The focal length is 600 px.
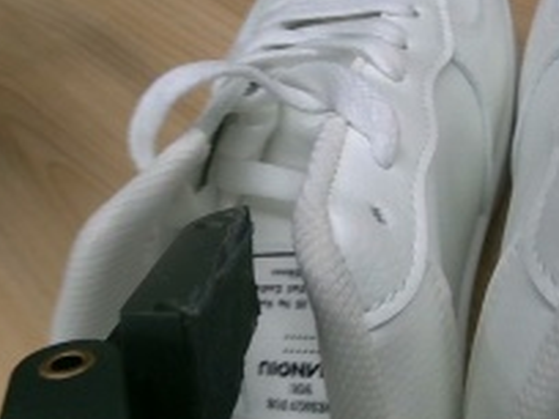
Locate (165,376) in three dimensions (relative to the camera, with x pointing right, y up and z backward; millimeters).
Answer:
(-12, -19, -69)

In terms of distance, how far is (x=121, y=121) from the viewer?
279 millimetres

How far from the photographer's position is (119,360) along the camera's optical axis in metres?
0.07

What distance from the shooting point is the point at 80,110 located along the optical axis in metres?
0.29

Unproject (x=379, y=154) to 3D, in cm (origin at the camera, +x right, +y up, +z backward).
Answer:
(1.6, 0.9, -9.4)

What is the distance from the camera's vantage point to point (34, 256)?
0.844ft

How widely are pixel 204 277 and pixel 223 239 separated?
1.1 centimetres

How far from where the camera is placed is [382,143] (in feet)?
0.31

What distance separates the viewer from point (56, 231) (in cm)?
25.9

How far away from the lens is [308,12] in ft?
0.54

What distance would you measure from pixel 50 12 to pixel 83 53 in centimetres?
4.8

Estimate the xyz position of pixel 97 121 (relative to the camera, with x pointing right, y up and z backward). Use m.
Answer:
(-0.081, 0.040, -0.284)

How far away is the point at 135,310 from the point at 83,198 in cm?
20.7

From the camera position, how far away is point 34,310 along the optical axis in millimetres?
243

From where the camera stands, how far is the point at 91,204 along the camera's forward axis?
0.854 feet
